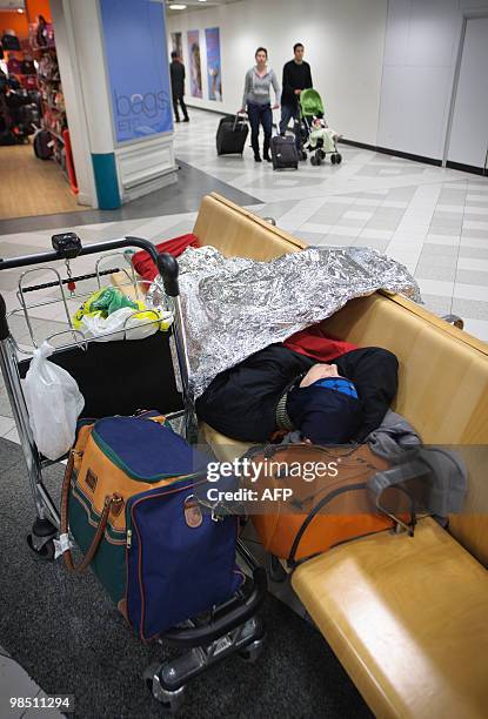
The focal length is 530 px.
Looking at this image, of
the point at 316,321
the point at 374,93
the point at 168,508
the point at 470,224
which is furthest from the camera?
the point at 374,93

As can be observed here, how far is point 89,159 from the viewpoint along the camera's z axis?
6.47 meters

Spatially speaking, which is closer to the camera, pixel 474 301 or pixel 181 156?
pixel 474 301

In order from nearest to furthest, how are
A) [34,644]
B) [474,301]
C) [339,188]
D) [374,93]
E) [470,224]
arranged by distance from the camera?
[34,644], [474,301], [470,224], [339,188], [374,93]

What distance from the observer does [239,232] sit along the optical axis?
312 cm

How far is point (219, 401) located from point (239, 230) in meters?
1.52

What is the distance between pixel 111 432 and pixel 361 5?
10.2 meters

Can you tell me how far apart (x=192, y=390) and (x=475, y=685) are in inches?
48.9

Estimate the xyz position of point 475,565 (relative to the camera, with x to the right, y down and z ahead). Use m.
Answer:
(0.62, 0.56, 1.42)

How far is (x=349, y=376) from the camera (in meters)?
1.88

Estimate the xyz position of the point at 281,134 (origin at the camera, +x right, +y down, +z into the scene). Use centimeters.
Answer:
(60, -360, 844)

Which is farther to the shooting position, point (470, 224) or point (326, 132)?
point (326, 132)

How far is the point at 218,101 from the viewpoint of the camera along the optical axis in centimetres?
1522

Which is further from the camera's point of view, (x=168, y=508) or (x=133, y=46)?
(x=133, y=46)

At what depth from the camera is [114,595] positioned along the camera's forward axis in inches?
56.8

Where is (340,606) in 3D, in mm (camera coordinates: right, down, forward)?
(238, 610, 1300)

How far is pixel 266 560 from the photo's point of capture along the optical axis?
1934 millimetres

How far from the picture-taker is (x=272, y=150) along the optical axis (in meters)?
8.23

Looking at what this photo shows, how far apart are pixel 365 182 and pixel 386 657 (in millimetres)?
7359

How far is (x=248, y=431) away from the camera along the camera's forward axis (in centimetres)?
183

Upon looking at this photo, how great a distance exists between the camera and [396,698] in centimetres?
111

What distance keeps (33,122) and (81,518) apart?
12.7m

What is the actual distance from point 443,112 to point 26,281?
22.9ft
